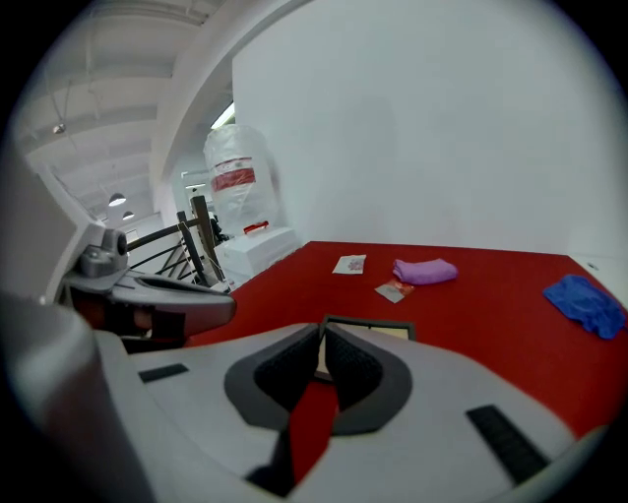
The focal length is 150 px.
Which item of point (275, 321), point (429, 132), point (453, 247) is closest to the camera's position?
point (275, 321)

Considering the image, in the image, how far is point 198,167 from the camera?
3.353m

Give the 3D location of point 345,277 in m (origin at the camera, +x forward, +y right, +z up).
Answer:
(0.387, 0.085, -0.068)

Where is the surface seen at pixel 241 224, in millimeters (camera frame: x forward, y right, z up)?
(557, -289, 106)

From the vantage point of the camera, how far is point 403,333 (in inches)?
7.46

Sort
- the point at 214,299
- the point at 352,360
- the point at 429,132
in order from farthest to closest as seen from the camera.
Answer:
1. the point at 429,132
2. the point at 214,299
3. the point at 352,360

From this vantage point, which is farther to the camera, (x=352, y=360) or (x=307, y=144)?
(x=307, y=144)

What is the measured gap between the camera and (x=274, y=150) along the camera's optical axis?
0.639 meters

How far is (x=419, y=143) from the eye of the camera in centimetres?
34.5

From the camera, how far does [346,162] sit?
49.9 cm

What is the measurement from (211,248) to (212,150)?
1.640 meters

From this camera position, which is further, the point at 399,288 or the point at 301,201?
the point at 301,201

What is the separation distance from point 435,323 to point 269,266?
548mm

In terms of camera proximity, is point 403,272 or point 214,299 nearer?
point 214,299

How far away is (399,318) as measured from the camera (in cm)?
22.9

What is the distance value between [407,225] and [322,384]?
52.2 cm

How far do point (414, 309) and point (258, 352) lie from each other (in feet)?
0.930

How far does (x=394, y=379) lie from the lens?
4.0 cm

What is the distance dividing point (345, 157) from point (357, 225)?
26.9 cm

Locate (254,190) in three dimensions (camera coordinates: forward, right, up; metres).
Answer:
(0.530, -0.231, 0.236)

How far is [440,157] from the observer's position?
329 mm

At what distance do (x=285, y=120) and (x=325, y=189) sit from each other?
38.5 cm

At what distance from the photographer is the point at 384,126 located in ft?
1.241
